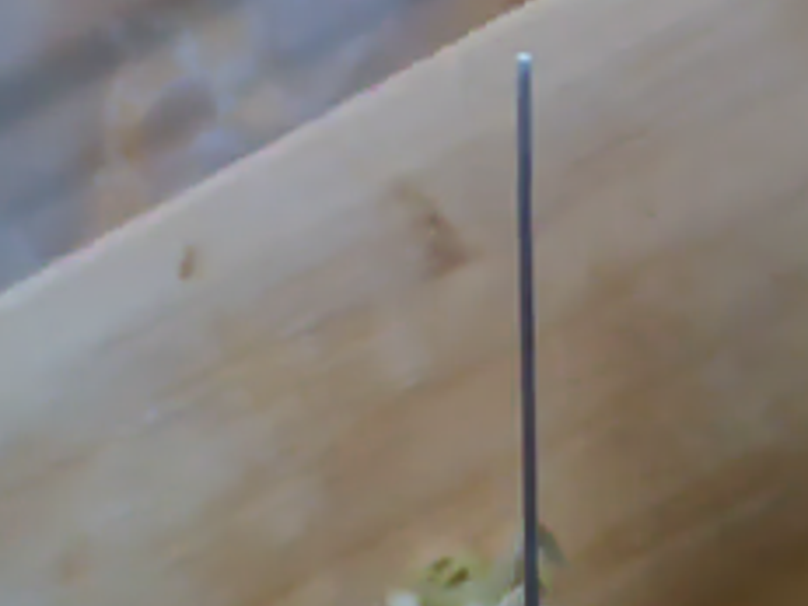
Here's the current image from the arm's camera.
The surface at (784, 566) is 17 mm above the table.
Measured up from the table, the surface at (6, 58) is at 0 mm.
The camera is 324 mm above the table.
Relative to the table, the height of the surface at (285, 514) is 17 mm.
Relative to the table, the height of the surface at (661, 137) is 18 mm.
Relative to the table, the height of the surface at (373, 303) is 18 mm.
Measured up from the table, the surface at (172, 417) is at 18 mm.
